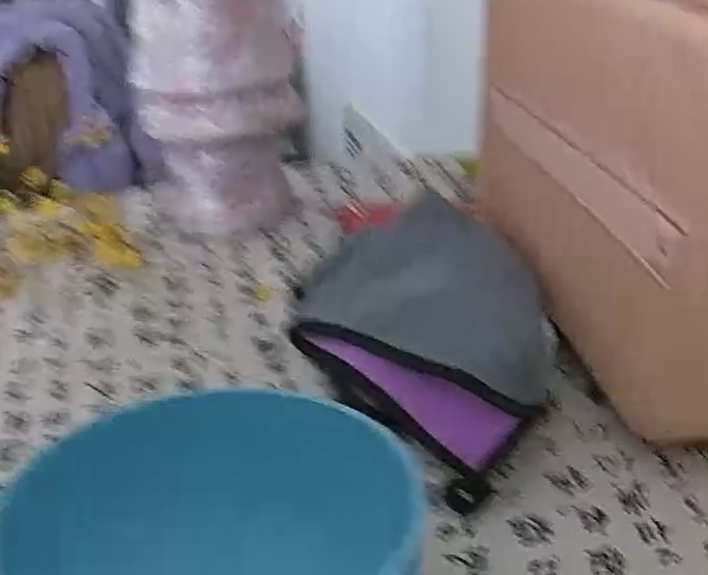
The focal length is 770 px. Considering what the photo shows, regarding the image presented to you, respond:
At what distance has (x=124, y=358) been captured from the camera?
516 millimetres

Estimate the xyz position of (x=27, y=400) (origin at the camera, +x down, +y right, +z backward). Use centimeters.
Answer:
(6.9, -21.5, -47.5)

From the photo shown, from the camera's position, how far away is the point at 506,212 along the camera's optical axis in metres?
0.559

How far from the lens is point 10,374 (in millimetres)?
502

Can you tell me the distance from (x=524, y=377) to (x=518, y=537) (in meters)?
0.085

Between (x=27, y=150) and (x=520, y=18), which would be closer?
(x=520, y=18)

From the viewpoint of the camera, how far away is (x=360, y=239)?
55.5 cm

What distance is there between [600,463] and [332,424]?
0.649 feet

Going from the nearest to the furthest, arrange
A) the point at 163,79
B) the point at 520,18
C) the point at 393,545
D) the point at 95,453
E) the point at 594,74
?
the point at 393,545 < the point at 95,453 < the point at 594,74 < the point at 520,18 < the point at 163,79

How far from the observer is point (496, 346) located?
0.411 m

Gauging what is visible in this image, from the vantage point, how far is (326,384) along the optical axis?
0.475 metres

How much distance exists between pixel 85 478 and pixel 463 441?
0.198 metres

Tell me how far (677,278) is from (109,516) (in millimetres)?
287

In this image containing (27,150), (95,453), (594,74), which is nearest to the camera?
(95,453)

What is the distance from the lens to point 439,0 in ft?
3.432

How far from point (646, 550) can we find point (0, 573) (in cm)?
30.5

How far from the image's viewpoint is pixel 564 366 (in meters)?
0.502

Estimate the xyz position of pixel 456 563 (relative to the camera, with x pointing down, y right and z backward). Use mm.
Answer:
(129, 51, -351)

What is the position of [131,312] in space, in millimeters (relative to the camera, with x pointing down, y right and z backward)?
(16, -168, -572)

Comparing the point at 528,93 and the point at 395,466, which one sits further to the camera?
the point at 528,93

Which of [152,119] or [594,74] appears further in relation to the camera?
[152,119]

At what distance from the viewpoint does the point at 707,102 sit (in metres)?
0.322

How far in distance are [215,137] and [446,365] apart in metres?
0.320
